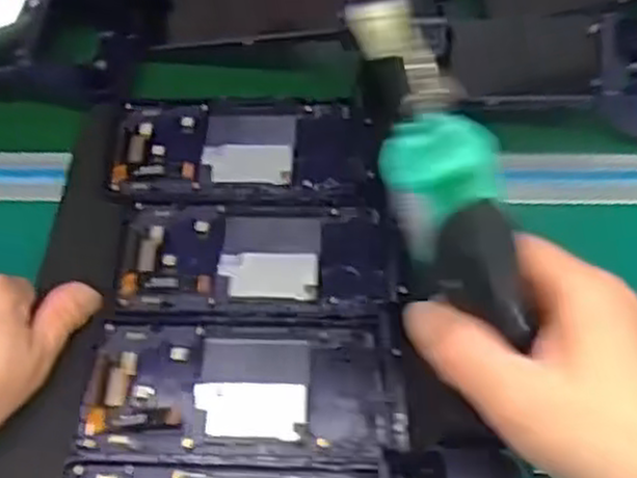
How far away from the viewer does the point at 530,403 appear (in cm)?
30.7

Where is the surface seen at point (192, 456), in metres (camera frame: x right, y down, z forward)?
(-0.064, 0.110, 0.415)

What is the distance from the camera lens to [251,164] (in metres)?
0.52

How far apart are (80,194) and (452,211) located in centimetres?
28.4

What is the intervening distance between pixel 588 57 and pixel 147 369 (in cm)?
34.4

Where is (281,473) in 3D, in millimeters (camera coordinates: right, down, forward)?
(-19, 117, 411)

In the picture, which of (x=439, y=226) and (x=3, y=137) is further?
(x=3, y=137)

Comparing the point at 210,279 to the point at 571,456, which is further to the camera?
the point at 210,279

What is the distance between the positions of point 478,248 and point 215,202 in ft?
0.77

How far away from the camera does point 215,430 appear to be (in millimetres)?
425

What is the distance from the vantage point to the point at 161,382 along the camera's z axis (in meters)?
0.43

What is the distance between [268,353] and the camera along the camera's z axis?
0.45 metres

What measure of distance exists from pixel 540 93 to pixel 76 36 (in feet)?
1.05

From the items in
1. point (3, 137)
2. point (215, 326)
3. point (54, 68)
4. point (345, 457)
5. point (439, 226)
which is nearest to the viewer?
point (439, 226)

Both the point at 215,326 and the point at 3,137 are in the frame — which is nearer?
the point at 215,326

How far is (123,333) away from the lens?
1.482 feet

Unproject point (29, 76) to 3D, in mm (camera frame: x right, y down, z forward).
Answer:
(-186, -105, 527)

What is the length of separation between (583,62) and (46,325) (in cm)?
37.2

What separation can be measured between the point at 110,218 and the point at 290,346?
136mm

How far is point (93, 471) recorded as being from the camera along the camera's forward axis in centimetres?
41.0

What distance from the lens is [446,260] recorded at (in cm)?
30.7

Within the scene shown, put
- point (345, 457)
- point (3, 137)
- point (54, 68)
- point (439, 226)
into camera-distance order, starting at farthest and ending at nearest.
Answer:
point (3, 137) > point (54, 68) > point (345, 457) > point (439, 226)

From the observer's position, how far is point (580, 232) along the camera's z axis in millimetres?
961
